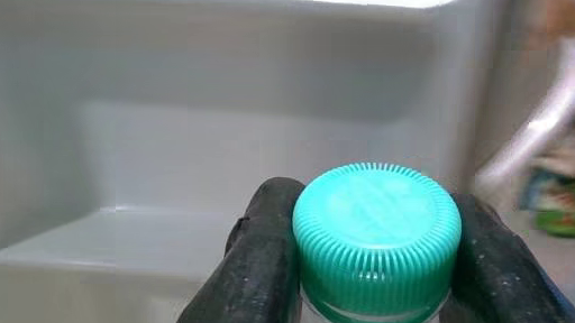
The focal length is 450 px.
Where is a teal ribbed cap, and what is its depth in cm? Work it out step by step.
Pixel: (377, 227)
Opposite edges: (300, 249), (456, 249)
Size in the image = 456 - 300 = 156 px
Actual size ~ 2.7 cm
Distance from the camera = focal length * actual size / size in the image = 450 * 2.7 / 156 = 7.8 cm
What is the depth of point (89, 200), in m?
0.395
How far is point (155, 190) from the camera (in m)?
0.388
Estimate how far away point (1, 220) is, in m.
0.365
